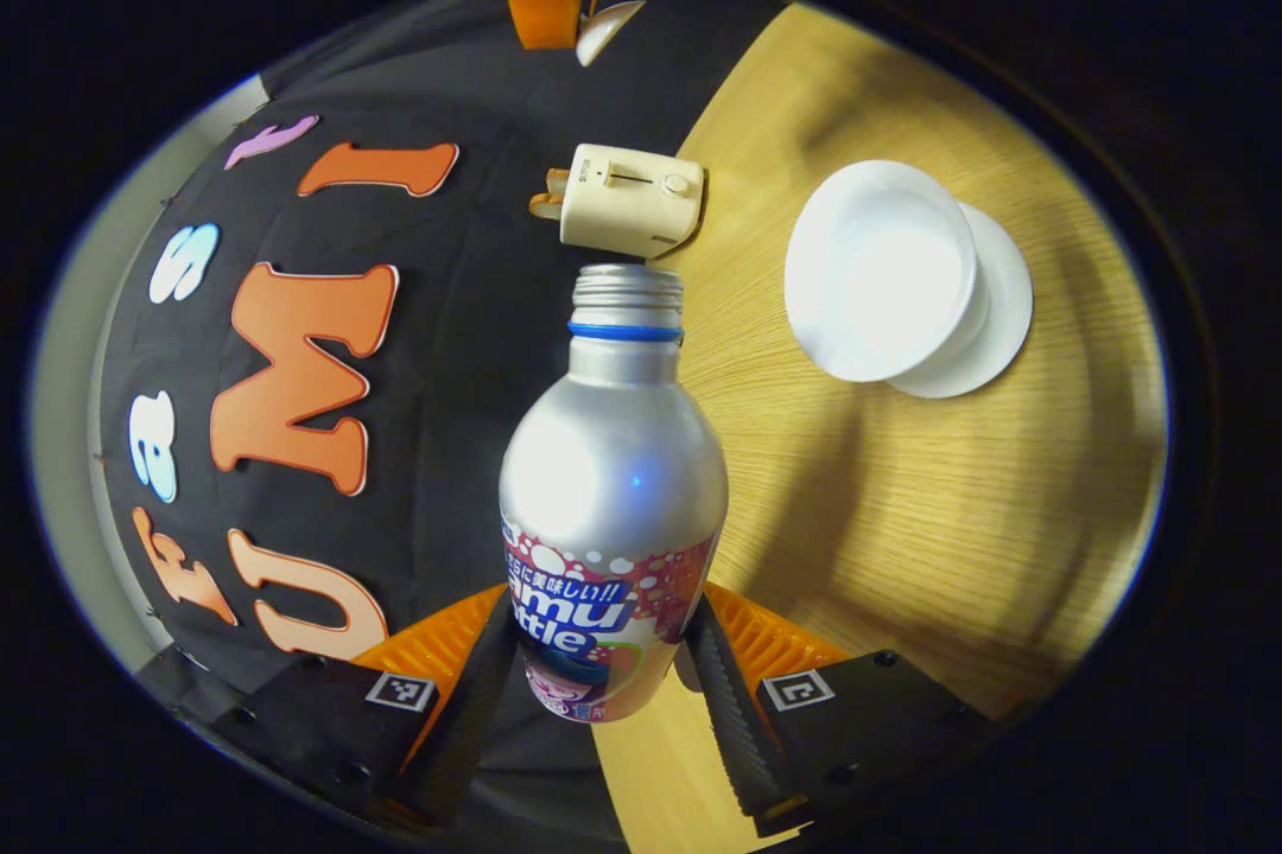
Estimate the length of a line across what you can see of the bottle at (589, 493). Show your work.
Physical span ≈ 5.7 cm
Opposite edges: (500, 493), (727, 493)
Span in the image = 727 - 500 = 227 px
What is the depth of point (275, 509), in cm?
41.9
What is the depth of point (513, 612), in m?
0.12
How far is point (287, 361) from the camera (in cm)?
41.3
